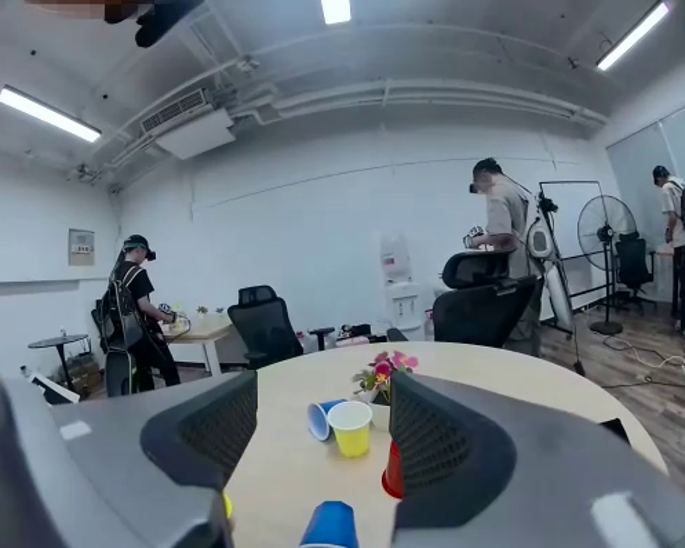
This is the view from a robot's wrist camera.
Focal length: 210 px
Which is nearest the camera out of point column 476, row 283 and point column 332, row 452?
point column 332, row 452
Please compute the straight-line distance between the upright yellow cup at column 353, row 427 and point column 368, row 133. Roughly is fine.
2.7 metres
Estimate depth: point column 179, row 204. Roughly is fine.
2.3 metres
Tell me the distance from the camera to the upright yellow cup at column 353, row 427. Roughly is fine.
0.3 metres
How far is point column 368, row 133 from where the picture was taken? Roughly is fine.
2.2 metres
